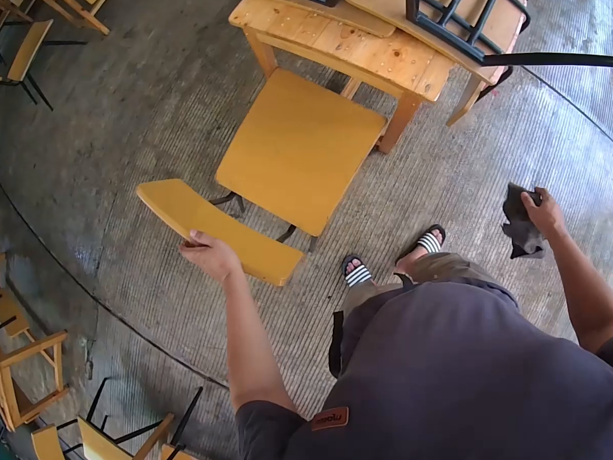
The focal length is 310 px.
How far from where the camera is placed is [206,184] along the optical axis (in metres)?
1.422

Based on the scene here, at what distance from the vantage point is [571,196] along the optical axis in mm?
1208

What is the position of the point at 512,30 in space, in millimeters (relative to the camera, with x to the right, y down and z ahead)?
(520, -563, 585)

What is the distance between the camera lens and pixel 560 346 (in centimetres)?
20.4

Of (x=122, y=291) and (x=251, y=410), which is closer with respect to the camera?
(x=251, y=410)

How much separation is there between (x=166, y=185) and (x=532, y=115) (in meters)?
1.655

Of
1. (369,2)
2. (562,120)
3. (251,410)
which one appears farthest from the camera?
(562,120)

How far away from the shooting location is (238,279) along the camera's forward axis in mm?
562

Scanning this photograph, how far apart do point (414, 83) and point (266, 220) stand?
902 millimetres

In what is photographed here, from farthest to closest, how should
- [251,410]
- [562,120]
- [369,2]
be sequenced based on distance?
[562,120], [369,2], [251,410]

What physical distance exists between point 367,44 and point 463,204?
92.4cm

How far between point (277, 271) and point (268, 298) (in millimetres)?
842

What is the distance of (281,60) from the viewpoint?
1.431 meters

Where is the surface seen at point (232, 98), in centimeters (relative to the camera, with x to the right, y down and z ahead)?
(-39.0, -63.0, 141.2)

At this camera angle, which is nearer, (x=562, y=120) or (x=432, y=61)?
(x=432, y=61)

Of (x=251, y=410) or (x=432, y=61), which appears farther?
(x=432, y=61)

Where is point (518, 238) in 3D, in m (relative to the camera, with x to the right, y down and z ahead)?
(0.475, 0.019, 0.589)

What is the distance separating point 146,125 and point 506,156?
187.1 cm

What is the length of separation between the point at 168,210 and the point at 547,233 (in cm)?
77.4

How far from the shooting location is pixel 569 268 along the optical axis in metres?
0.371

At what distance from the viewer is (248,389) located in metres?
0.410

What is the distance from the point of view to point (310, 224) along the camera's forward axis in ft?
3.123

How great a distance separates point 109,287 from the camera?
5.039 ft
